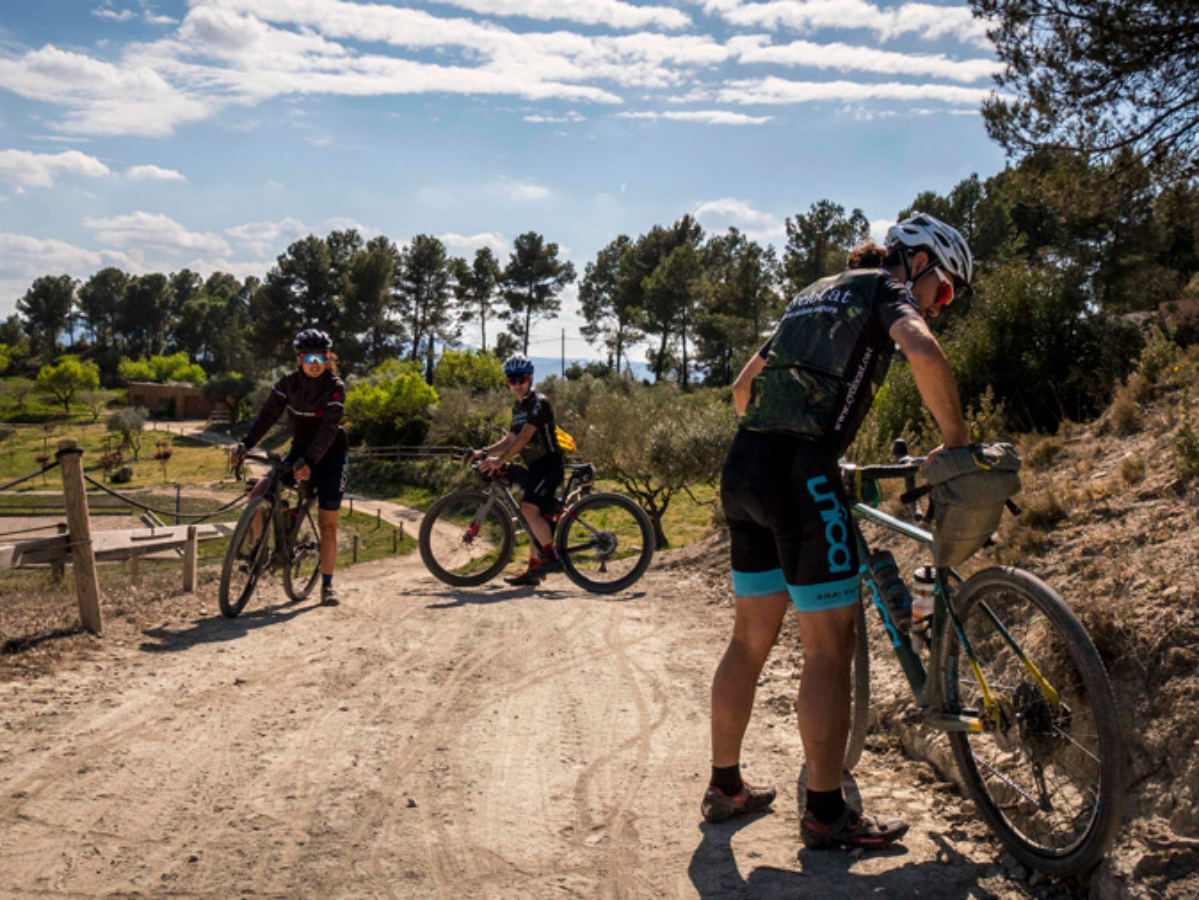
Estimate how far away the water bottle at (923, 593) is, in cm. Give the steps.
Opposite edges: (923, 565), (923, 621)
Physical size: about 20.7 cm
Size in pixels = 621 - 565 = 56 px
Focal length: about 820 px
Distance from the camera = focal length * physical size / size in pixels = 820 * 20.7 / 56 = 303.1 cm
